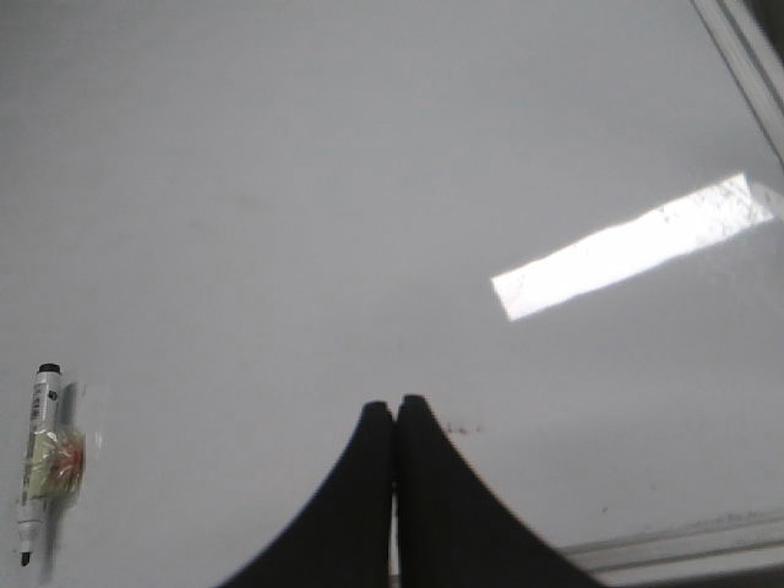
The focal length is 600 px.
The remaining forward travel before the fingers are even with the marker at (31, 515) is 21.7 cm.
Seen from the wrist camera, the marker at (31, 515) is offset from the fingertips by 23.4 cm left.
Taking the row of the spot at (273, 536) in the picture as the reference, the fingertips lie above it.
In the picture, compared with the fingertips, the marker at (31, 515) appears lower.
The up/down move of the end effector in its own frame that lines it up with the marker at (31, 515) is 20.7 cm down.
